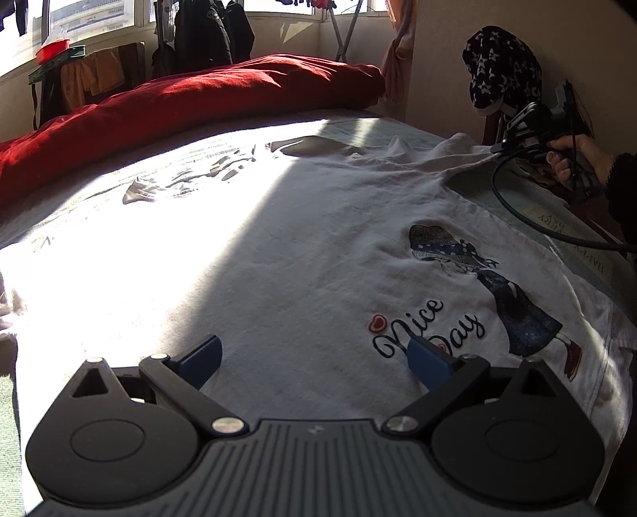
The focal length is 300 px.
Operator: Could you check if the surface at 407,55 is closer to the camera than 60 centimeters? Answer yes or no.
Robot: no
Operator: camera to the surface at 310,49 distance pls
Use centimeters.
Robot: The estimated depth of the surface at 310,49 from the camera is 218.4 centimeters.
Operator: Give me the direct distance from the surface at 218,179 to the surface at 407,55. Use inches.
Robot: Measured point to point, the surface at 218,179 and the surface at 407,55 are 73.0 inches apart.
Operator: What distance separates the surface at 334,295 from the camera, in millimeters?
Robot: Measured from the camera, the surface at 334,295 is 189 millimeters away.
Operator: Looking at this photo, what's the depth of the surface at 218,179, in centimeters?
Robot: The range from the camera to the surface at 218,179 is 32.7 centimeters.
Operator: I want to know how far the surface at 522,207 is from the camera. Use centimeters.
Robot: Measured from the camera, the surface at 522,207 is 33.4 centimeters away.
